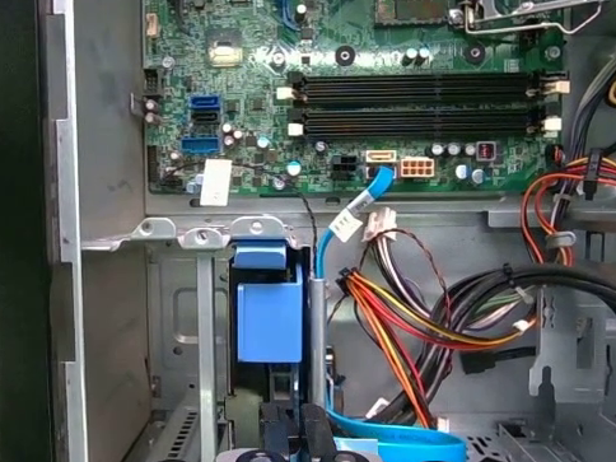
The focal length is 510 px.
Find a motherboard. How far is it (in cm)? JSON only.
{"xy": [315, 57], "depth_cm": 30.2}
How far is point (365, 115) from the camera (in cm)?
29.7
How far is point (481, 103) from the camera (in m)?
0.29
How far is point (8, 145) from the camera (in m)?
0.15
